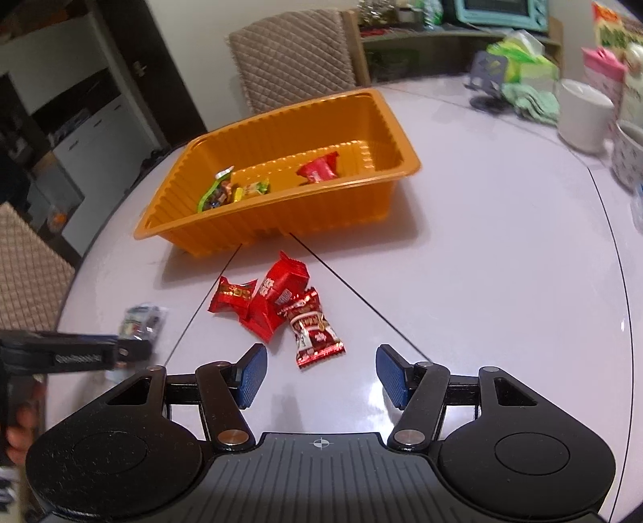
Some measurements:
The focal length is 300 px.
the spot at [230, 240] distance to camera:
298 millimeters
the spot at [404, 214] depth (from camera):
277 millimeters
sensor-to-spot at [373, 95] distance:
317 millimeters
